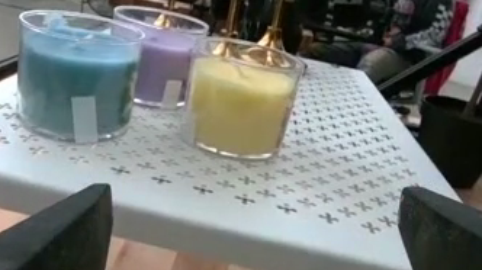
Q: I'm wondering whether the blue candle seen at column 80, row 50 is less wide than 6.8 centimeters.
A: yes
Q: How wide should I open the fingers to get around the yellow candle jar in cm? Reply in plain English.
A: About 4.6 centimeters.
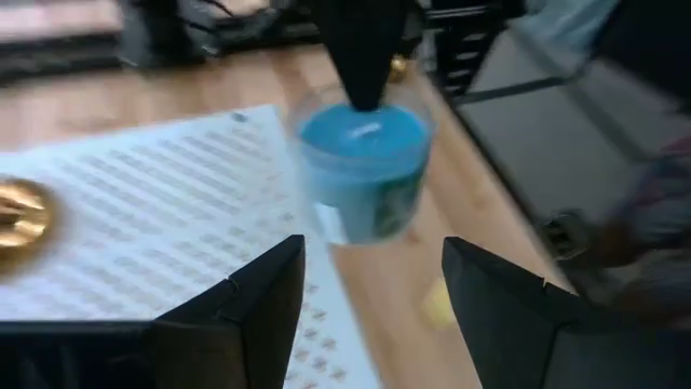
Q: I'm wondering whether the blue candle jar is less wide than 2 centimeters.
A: no
